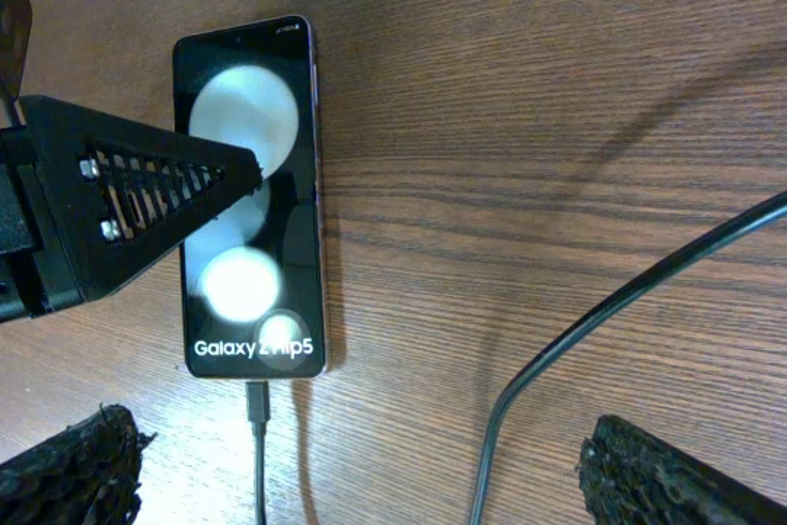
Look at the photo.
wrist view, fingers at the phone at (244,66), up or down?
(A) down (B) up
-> (B) up
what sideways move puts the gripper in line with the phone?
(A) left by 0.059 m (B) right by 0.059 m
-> (A) left by 0.059 m
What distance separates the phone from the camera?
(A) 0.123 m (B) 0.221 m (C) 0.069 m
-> (B) 0.221 m
